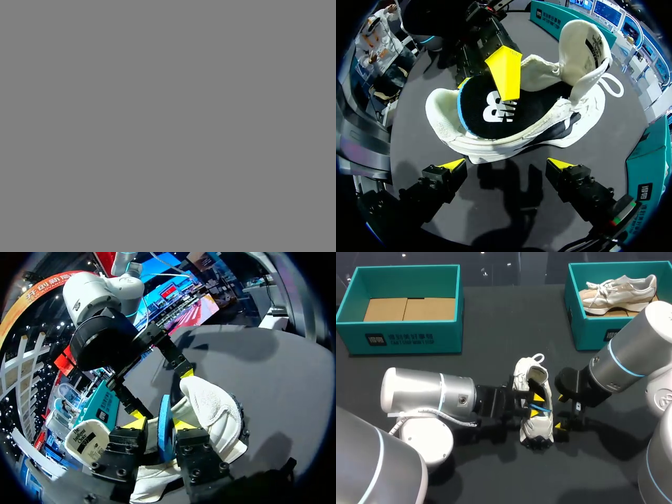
Seen from the camera, which is farther off, the surface at (529,215) or the shoe at pixel (493,144)? The surface at (529,215)
Seen from the camera, which is farther off, the insole at pixel (488,113) or the surface at (495,168)? The surface at (495,168)
Seen from the camera, which is farther off, the surface at (508,51) or the surface at (537,164)? The surface at (537,164)
Seen from the camera, which is farther off, the surface at (511,142) or the surface at (496,201)? The surface at (496,201)
For this image, determine the depth of the surface at (457,134). 8.9 cm
distance from the shoe at pixel (493,144) to the insole at pixel (488,113)? 2.9 cm
